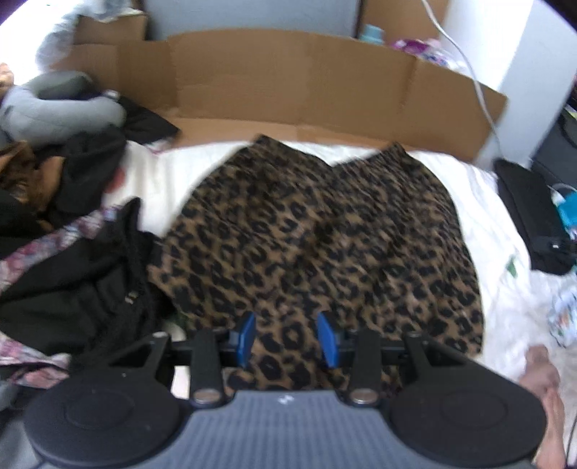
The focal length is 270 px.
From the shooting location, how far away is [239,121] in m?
0.53

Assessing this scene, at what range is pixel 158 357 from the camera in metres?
0.08

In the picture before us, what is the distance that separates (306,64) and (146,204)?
1.230 ft

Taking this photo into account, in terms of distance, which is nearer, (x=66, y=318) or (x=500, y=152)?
(x=66, y=318)

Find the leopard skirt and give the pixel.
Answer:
(324, 237)

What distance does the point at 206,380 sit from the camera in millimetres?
66

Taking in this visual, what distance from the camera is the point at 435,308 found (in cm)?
27.8

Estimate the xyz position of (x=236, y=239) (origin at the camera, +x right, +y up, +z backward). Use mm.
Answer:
(-54, 18, -304)

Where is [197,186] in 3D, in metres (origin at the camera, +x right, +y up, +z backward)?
(-0.106, 0.084, -0.311)

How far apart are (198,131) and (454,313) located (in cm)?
55.9

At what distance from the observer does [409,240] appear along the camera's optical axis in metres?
0.34

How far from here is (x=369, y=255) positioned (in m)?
0.32

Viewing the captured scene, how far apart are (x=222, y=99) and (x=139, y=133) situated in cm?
19.7

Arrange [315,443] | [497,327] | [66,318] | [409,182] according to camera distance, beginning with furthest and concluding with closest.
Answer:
[409,182]
[497,327]
[66,318]
[315,443]

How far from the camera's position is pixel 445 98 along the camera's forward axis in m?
0.38

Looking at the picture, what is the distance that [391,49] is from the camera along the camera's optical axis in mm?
339

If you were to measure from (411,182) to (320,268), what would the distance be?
0.23 m

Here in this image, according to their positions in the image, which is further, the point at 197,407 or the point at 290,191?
the point at 290,191
